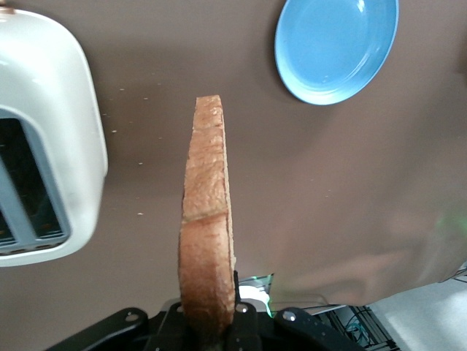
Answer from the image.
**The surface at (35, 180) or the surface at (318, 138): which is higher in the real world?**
The surface at (35, 180).

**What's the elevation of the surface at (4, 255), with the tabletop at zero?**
Roughly 16.1cm.

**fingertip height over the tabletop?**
Roughly 31.2cm.

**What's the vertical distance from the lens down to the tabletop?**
Roughly 41.3cm.

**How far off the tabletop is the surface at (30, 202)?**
Roughly 15.1cm.

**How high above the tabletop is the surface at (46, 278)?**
Roughly 0.0cm.

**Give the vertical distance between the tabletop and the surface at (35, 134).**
Roughly 16.2cm.

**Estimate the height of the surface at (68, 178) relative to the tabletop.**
Roughly 16.2cm.

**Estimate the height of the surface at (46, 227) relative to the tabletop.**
Roughly 14.8cm.

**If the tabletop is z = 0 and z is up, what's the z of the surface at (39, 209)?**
Roughly 14.6cm.

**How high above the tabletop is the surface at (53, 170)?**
Roughly 16.3cm.

